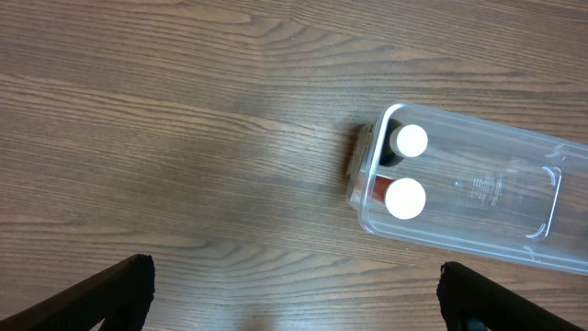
Q1. How far left or right of the fingertips is the container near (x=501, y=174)?
A1. Right: 0.283 meters

Q2. The white cap near (x=405, y=199) left of the gripper?
A2. No

Q3. tcp to the white cap near (x=405, y=199) along the approach axis, how far
A3. 0.141 meters

Q4. How much approach distance remains between the fingertips and the container?
A4. 0.290 meters

